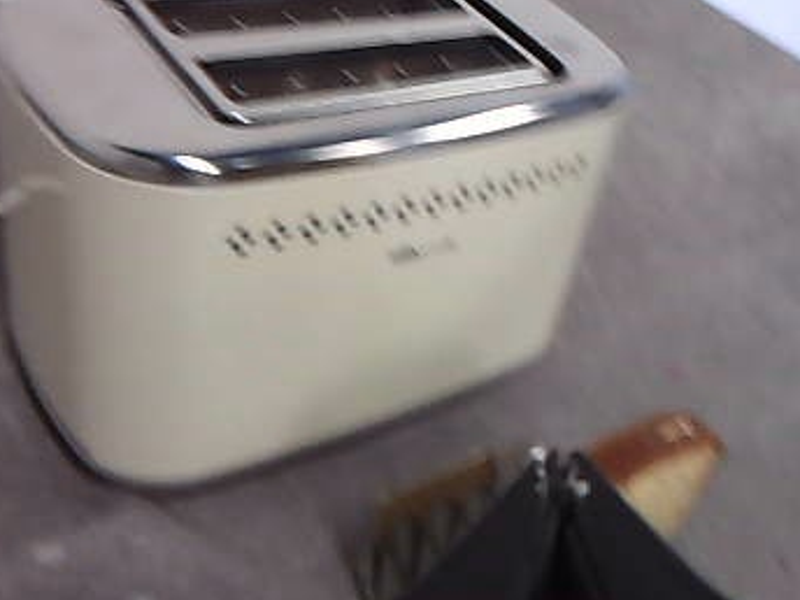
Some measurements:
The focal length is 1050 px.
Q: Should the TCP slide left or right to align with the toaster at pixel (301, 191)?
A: left
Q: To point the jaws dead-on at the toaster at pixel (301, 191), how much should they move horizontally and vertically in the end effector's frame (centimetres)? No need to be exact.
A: left: 9 cm; down: 3 cm
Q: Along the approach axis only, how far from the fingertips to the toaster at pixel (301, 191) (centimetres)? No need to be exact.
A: 24 cm
